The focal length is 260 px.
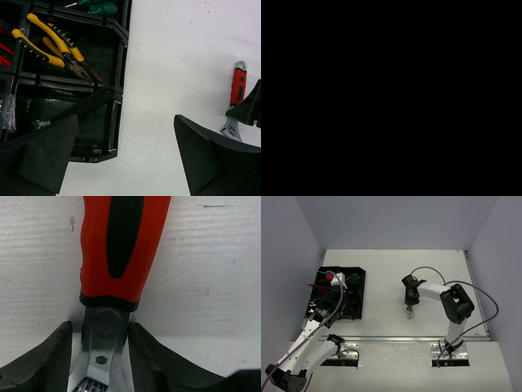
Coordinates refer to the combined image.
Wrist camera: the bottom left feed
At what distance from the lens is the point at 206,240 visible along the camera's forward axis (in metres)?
0.12

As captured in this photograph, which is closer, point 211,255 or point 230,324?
point 211,255

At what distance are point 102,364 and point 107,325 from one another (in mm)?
28

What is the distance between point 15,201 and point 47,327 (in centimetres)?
6.9

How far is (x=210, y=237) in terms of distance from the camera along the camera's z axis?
0.396 feet

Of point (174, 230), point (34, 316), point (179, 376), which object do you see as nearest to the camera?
point (179, 376)

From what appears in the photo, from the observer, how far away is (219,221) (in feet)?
0.38

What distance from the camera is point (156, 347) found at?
0.10 metres

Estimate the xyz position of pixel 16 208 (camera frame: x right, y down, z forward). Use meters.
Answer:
(-0.050, -0.037, 0.110)

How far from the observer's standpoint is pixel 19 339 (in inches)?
5.82

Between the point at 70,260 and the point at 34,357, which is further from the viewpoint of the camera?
the point at 70,260

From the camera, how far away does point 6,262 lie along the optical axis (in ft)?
0.40

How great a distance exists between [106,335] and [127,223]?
0.06 meters

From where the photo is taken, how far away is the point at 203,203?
11.3cm

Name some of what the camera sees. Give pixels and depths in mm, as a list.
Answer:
- adjustable wrench [110,227]: 101 mm

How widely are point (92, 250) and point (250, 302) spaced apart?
8.6cm

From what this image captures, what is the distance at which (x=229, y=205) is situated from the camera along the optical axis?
0.11 m

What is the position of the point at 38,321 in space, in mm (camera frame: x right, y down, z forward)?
(-51, 15, 142)
